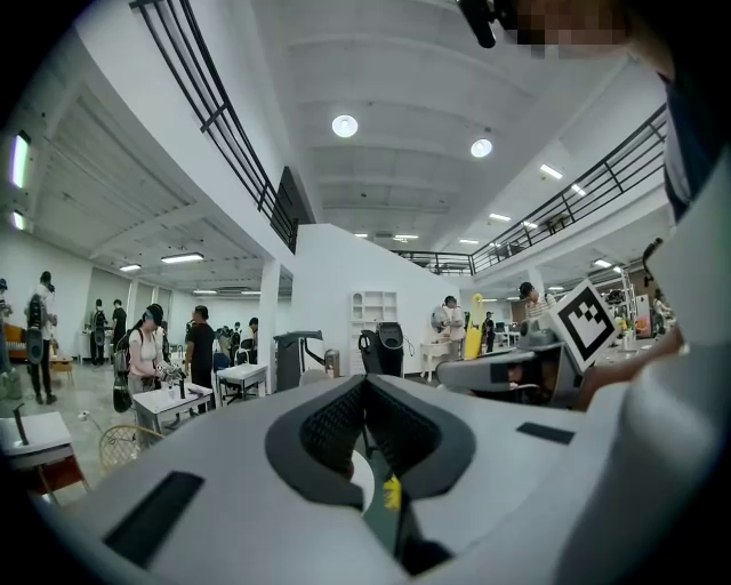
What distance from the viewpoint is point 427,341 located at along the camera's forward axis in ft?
11.719

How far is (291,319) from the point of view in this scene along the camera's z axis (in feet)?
11.811

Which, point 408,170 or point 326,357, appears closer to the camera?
point 326,357

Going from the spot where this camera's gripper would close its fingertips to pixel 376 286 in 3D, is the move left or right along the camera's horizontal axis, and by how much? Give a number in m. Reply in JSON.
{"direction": "right", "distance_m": 0.274}

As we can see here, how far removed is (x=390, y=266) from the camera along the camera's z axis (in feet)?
12.858

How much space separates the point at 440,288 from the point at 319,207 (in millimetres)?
5316

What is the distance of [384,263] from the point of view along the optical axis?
3931 millimetres

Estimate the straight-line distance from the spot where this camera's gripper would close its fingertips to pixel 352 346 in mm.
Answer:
3491

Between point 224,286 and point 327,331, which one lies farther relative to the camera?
point 224,286

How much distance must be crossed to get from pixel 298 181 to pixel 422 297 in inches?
175.01

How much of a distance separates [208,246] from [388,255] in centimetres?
383.9

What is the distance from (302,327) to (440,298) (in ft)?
10.547

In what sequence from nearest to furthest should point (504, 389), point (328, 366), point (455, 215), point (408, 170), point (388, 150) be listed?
point (504, 389) → point (328, 366) → point (388, 150) → point (408, 170) → point (455, 215)

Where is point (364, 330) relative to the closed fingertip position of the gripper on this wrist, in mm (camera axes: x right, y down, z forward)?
(2, 256, 1215)

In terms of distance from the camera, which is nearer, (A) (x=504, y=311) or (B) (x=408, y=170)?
(B) (x=408, y=170)

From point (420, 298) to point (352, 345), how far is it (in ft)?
6.059

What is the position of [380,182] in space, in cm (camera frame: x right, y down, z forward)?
(63.8, -403.8, 569.9)

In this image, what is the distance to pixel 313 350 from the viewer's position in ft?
7.776

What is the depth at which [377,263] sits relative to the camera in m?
3.919

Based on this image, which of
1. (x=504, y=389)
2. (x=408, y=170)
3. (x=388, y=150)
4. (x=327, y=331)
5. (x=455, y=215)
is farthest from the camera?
(x=455, y=215)

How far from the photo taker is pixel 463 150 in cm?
402.8

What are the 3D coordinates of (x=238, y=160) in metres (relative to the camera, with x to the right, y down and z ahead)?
(-1.723, -1.802, 1.697)

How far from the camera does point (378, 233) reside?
838.7 centimetres

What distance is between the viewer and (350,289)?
147.51 inches

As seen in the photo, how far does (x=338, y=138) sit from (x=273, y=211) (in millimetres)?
3099

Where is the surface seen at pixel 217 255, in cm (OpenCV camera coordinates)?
(-316.1, -78.2, 302.1)

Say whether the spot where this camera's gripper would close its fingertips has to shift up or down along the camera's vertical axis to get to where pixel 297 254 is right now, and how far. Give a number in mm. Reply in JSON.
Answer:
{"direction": "up", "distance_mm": 953}
